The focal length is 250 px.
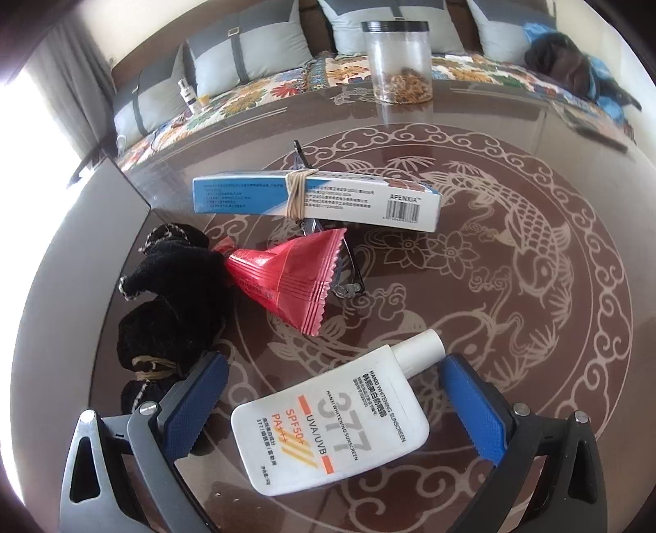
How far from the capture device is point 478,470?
8.0cm

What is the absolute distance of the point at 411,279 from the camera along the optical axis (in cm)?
13.9

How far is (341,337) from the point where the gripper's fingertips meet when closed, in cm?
0.8

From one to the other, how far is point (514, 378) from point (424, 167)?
167 mm

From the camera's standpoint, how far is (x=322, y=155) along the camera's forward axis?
0.218m

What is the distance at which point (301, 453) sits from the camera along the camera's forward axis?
9.1 cm

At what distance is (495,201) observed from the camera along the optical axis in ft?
0.501

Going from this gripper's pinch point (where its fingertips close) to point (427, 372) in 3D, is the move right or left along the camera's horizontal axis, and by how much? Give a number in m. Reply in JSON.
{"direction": "right", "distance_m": 0.046}

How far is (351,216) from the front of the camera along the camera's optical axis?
127 millimetres

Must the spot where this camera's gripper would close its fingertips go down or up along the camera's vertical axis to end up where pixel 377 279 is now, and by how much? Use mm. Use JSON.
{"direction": "up", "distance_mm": 38}

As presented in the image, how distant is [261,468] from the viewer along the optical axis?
8.8 cm

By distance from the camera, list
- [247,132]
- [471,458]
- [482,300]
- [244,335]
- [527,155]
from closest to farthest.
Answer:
[471,458], [482,300], [244,335], [527,155], [247,132]

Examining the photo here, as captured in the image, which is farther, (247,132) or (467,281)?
(247,132)

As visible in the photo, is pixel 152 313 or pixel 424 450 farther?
pixel 152 313

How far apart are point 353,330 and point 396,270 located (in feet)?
0.140

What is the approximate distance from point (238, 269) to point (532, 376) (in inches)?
6.40

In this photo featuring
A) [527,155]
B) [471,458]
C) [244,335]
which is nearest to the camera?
[471,458]

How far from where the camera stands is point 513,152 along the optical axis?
176 millimetres

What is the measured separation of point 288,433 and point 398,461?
0.053 metres

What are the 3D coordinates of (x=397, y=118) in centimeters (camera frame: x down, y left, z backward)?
(-18.4, -7.3, -23.5)

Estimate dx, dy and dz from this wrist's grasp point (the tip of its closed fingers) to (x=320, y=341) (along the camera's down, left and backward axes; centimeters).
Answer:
(-0.5, 0.8, -0.3)

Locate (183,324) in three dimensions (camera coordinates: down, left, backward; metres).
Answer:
(0.024, 0.081, -0.120)

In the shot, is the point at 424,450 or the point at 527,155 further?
the point at 527,155

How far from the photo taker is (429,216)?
12.2 cm

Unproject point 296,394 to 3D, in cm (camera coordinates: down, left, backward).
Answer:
(5.1, 1.6, -10.5)

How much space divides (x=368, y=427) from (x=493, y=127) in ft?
1.008

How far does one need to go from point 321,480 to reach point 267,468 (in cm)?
2.5
